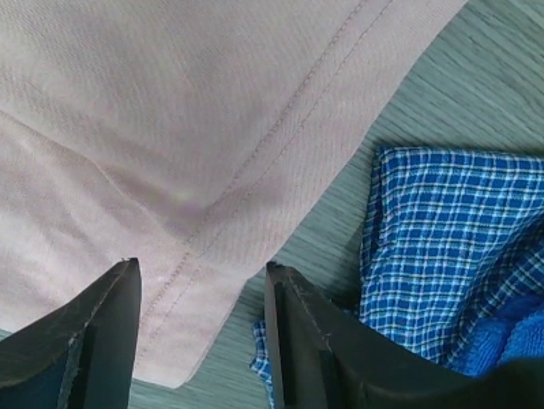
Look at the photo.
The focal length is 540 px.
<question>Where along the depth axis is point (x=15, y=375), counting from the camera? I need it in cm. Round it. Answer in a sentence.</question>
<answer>The camera is 7 cm from point (x=15, y=375).</answer>
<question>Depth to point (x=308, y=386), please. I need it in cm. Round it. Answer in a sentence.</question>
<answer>It's roughly 9 cm from the lens.</answer>
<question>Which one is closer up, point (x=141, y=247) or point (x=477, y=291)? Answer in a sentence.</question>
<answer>That would be point (x=141, y=247).</answer>
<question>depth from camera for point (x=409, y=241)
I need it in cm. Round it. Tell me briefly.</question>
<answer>Depth: 20 cm.</answer>
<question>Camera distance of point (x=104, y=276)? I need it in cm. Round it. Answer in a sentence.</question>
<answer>That's 13 cm.</answer>
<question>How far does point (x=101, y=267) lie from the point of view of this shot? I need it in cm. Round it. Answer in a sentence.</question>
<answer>It's 19 cm away.</answer>
